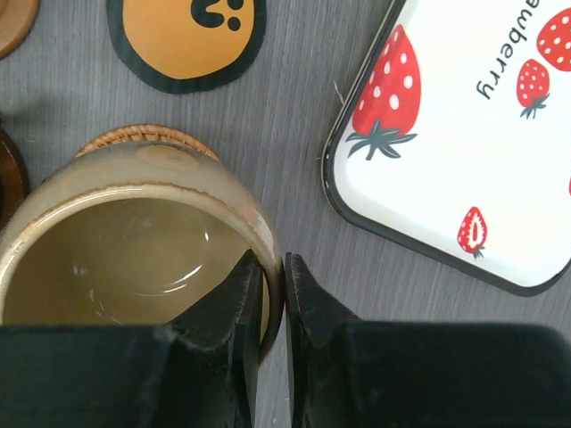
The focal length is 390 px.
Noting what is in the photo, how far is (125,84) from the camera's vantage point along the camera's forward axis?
0.214 meters

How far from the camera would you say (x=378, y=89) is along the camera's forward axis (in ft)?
0.844

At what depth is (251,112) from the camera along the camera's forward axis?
240mm

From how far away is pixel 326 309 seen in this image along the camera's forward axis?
8.8 cm

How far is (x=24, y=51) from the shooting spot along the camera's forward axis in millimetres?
196

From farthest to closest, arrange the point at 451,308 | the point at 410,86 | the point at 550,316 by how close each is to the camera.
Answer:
the point at 550,316, the point at 451,308, the point at 410,86

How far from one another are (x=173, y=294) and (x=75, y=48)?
5.60 inches

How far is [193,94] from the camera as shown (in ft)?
0.744

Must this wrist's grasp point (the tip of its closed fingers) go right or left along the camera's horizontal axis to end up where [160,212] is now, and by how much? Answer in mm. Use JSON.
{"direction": "left", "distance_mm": 48}

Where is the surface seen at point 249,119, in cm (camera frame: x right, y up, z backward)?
(-2.3, 5.9, -24.1)

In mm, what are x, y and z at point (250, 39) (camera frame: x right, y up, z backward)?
(-21, 103, -226)

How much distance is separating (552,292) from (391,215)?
8.57 inches

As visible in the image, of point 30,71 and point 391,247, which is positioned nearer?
point 30,71

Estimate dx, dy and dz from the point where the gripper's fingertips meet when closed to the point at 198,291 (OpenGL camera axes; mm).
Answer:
(-34, -17, -22)

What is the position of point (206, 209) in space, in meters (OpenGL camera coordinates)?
(-0.023, 0.001, -0.114)

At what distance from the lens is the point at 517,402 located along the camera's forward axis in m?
0.030

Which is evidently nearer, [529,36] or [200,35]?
[200,35]

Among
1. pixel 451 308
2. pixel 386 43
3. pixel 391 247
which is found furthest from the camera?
pixel 451 308

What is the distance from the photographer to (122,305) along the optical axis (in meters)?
0.159

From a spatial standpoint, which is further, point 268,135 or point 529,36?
point 529,36

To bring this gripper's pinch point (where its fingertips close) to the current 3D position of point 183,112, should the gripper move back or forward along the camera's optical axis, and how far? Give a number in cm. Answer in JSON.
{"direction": "forward", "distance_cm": 7.8}

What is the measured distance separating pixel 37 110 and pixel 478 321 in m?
0.381

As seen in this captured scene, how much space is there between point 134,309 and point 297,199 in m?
0.137

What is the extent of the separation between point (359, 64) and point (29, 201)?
0.211 m

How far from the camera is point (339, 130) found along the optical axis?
244mm

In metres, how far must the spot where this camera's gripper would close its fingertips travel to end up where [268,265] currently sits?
0.029

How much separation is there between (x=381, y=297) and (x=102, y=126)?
0.777 ft
